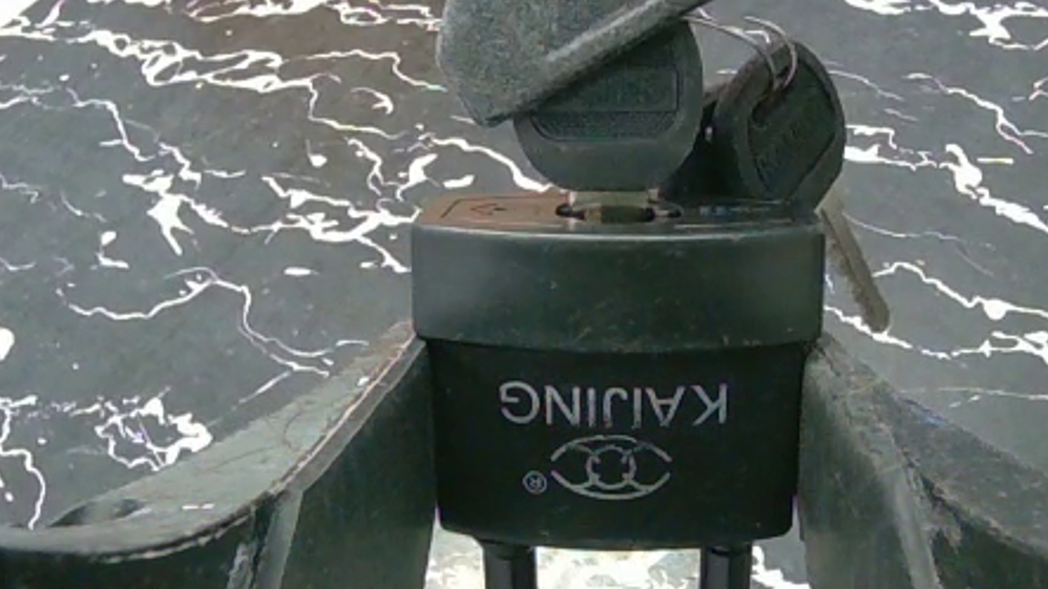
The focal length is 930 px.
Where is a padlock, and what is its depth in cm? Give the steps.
Pixel: (616, 365)
Endpoints: (436, 463), (796, 463)
Size in the image = 796 − 436 = 360 px
Real size ≈ 5.1 cm
Distance from the camera = focal length × real size ÷ size in the image = 930 × 5.1 ÷ 360 = 13.2 cm
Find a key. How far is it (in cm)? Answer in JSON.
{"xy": [774, 140], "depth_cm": 14.1}
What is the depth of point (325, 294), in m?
0.34
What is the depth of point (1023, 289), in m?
0.29
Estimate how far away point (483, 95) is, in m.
0.12
